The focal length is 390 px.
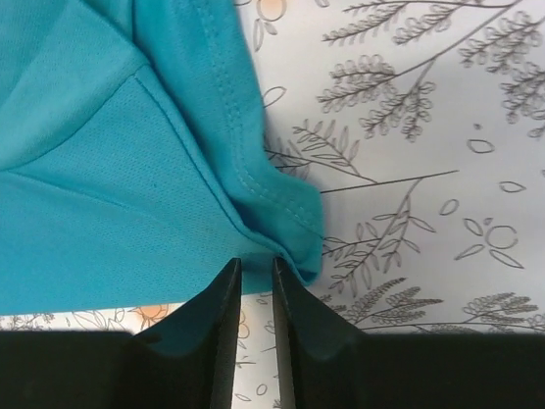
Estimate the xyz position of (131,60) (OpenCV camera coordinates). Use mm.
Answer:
(-53, -55, 146)

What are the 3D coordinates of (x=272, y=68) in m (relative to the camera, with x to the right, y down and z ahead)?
(0.000, -0.047, 0.134)

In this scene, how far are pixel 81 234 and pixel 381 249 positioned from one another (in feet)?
0.449

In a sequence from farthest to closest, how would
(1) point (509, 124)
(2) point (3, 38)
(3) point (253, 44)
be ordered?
(2) point (3, 38)
(3) point (253, 44)
(1) point (509, 124)

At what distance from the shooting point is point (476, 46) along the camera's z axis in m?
0.111

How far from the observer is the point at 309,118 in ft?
0.439

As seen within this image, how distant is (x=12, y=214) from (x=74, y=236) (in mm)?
39

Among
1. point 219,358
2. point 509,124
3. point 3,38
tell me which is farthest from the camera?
point 3,38

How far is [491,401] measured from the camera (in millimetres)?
30

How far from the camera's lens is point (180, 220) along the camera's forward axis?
6.17 inches

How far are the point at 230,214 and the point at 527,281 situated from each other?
101 mm

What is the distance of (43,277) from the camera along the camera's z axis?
0.198 metres

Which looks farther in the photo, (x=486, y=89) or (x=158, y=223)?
(x=158, y=223)

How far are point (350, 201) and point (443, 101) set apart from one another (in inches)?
1.67

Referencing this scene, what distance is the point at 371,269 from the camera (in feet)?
0.454

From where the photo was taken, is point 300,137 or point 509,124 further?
point 300,137

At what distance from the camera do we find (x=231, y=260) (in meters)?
0.139

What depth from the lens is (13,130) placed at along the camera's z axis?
6.78 inches

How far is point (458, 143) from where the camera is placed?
0.390 feet

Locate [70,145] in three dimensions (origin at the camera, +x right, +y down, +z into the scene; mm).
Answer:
(-89, -26, 166)

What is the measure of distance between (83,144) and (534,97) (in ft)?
0.536

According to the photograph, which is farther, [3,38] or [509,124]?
[3,38]

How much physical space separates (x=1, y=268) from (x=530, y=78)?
0.827 feet
